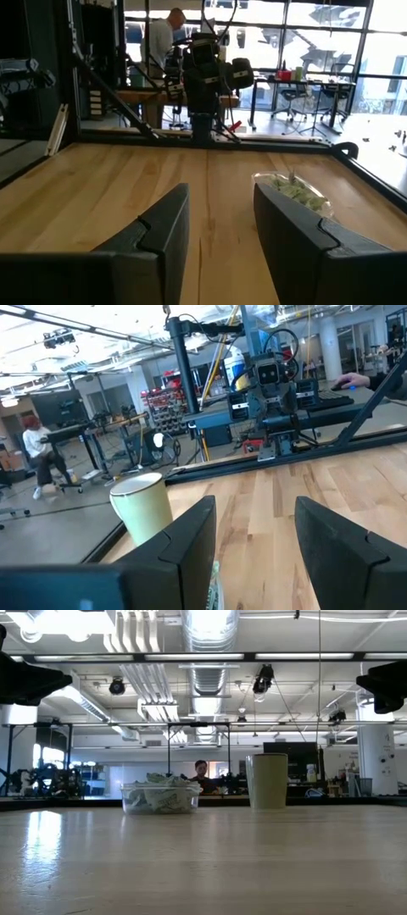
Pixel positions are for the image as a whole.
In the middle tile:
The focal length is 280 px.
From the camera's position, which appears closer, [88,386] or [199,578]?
[199,578]

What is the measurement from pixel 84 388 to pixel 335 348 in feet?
10.763

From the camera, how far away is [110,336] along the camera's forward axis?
12.275ft

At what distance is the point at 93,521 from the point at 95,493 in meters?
0.724

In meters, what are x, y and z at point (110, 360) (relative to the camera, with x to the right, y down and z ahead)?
(-1.276, -1.338, 3.934)

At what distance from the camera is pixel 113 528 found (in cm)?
50.7

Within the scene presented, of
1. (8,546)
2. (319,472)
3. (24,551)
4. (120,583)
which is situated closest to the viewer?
(120,583)

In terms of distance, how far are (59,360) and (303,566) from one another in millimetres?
4465

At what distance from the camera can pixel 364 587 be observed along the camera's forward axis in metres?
0.057

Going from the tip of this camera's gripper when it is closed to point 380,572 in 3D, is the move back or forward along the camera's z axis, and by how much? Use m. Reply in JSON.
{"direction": "back", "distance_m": 0.056}

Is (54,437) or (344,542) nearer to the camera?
(344,542)

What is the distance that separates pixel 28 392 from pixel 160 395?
1956 millimetres

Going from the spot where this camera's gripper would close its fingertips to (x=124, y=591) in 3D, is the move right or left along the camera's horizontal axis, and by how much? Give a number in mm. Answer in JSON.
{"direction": "left", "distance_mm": 31}

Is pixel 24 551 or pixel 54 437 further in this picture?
pixel 54 437

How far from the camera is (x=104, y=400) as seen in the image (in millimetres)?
3963

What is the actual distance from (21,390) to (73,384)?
2.404ft

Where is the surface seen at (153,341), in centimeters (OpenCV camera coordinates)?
(-67.7, -159.6, 385.2)

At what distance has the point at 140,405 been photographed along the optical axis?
400.8cm

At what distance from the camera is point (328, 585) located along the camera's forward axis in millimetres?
74

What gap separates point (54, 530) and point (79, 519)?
21.7 centimetres

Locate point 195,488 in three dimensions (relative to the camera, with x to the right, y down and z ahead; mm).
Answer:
(-15, 63, 566)

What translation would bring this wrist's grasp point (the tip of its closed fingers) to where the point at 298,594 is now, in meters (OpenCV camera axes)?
(0.074, 0.117, 0.156)

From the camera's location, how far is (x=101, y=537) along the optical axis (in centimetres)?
49.2

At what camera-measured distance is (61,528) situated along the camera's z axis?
8.682 feet

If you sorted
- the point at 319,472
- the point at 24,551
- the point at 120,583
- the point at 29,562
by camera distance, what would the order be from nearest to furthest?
1. the point at 120,583
2. the point at 319,472
3. the point at 29,562
4. the point at 24,551

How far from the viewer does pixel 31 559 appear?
7.484 ft

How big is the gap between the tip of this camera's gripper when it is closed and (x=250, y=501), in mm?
355
